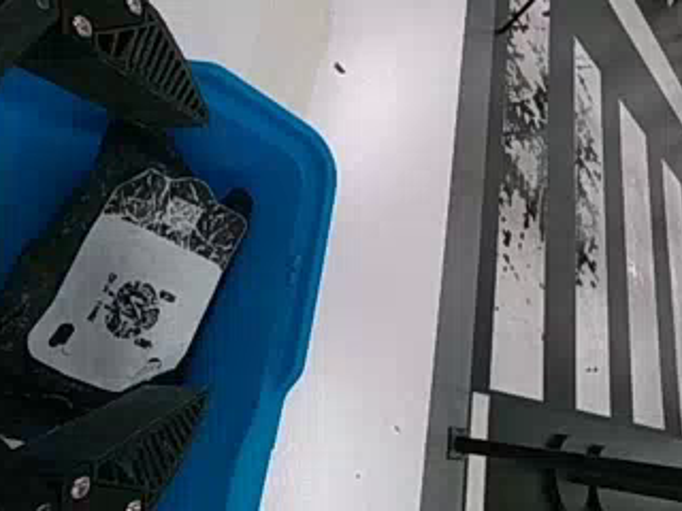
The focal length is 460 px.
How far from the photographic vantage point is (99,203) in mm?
201

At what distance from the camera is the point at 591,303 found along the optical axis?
7.684 feet

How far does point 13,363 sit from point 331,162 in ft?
0.51

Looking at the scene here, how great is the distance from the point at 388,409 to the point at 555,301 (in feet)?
6.54

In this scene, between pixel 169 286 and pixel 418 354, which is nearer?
pixel 169 286

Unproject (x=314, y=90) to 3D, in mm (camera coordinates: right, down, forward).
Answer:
(-19, -120, 338)

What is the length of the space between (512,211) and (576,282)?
0.63m

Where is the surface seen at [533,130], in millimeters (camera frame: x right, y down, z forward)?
(947, -613, 2195)

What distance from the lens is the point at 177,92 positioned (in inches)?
6.30

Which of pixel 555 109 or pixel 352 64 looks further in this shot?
pixel 555 109

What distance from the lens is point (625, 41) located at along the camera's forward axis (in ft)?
11.49

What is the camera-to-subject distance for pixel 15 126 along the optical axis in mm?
216

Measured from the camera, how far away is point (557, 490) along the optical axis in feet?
5.93

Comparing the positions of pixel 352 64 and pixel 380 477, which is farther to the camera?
pixel 352 64

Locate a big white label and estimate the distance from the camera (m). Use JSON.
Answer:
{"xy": [133, 307], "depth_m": 0.204}

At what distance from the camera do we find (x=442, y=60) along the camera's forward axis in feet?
1.46

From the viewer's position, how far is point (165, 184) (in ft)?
0.70

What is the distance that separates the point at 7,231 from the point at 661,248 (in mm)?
4003
